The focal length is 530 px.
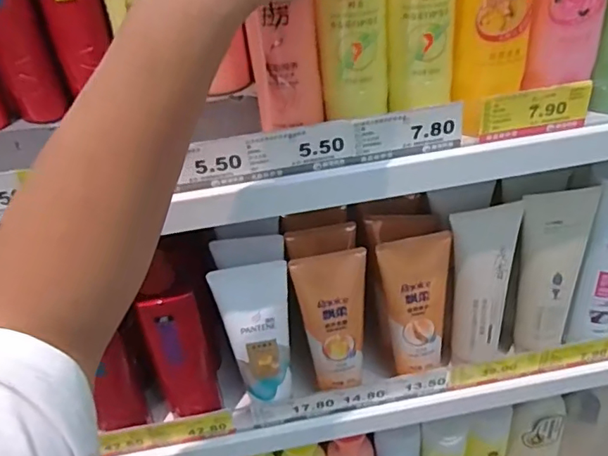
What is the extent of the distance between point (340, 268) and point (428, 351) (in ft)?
0.48

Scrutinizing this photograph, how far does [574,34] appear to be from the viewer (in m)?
0.41

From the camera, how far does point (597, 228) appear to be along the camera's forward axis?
53.7 cm

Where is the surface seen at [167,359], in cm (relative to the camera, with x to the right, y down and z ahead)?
(-13.5, 13.0, 52.7)

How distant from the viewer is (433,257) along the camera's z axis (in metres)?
0.53

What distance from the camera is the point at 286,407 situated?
585 mm

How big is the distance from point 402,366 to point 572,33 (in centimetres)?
36.9

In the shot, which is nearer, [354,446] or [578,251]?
[578,251]

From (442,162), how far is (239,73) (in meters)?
0.19

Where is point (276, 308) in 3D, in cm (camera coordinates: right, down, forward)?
(-2.7, 8.1, 53.8)

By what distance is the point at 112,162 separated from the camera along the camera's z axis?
0.28 metres

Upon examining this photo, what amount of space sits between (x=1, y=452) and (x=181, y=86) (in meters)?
0.19

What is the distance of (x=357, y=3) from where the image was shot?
0.38m

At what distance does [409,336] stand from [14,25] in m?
0.46

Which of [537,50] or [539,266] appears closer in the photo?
[537,50]

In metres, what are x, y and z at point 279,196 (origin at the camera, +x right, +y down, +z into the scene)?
(-0.020, -0.025, 0.430)

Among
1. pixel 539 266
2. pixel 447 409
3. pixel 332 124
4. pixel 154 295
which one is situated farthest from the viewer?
pixel 447 409

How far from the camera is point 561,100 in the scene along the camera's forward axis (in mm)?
429

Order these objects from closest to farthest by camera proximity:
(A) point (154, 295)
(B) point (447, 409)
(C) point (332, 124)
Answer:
1. (C) point (332, 124)
2. (A) point (154, 295)
3. (B) point (447, 409)

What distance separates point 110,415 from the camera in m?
0.58

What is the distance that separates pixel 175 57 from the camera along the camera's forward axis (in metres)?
0.27

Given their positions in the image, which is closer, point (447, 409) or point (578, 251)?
point (578, 251)

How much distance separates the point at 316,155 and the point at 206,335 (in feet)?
0.78
